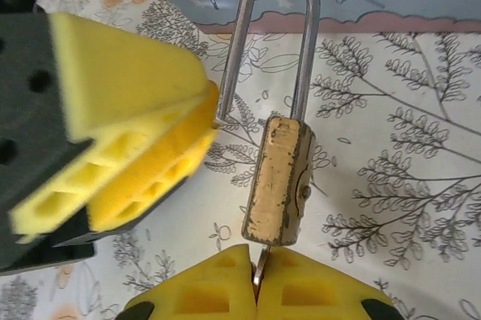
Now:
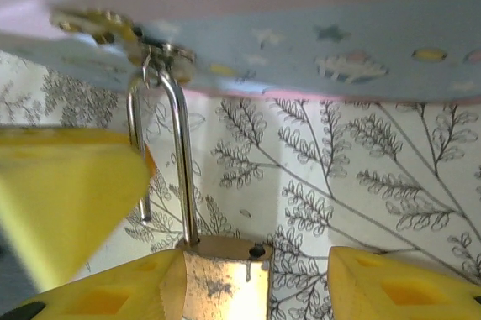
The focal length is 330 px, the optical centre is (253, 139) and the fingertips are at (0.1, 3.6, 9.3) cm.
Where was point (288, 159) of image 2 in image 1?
[396, 87]
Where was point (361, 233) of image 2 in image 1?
out of view
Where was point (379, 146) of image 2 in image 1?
out of view
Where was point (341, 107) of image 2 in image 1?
[460, 37]
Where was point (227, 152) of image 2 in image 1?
[326, 85]
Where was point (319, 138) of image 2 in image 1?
[434, 66]
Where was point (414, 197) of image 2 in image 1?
out of view
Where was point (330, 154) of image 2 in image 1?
[447, 80]
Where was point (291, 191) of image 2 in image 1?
[399, 118]
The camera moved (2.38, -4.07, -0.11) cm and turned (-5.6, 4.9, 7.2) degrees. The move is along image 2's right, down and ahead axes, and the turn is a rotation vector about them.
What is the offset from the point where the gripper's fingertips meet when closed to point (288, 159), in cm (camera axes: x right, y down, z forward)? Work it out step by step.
In image 1: (396, 87)
Lens distortion: small
Without the rotation = (396, 87) rotated by (5.6, -4.9, -7.2) degrees = (357, 40)
Shift in y = 40 − 159 = -119 px
Pixels from centre = 40 − 139 = -99 px
Depth = (focal length × move down − pixels from centre × move ahead) / shift = (330 × (-4.07) − (-99) × (-0.11)) / (-119) = (-1343.1 − 10.89) / (-119) = -1353.99 / (-119) = 11.4 cm
Right of the camera = (x − centre x) × depth / focal length = (288 − 253) × 11.4 / 330 = 1.2 cm
Down from the camera = (y − centre y) × depth / focal length = (159 − 139) × 11.4 / 330 = 0.7 cm
Offset = (right, down, depth) − fingertips = (1.2, 0.7, 11.4) − (0.1, 3.6, 9.3) = (1.1, -2.9, 2.1) cm
Between the fingers? no
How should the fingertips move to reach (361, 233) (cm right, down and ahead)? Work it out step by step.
In image 1: out of view, so can't triangulate
Estimated depth ≈ 9.7 cm
Right of the camera = (x − centre x) × depth / focal length = (361 − 253) × 9.7 / 330 = 3.2 cm
Down from the camera = (y − centre y) × depth / focal length = (233 − 139) × 9.7 / 330 = 2.8 cm
Offset = (right, down, depth) − fingertips = (3.2, 2.8, 9.7) − (0.1, 3.6, 9.3) = (3.1, -0.8, 0.4) cm
Between the fingers? maybe
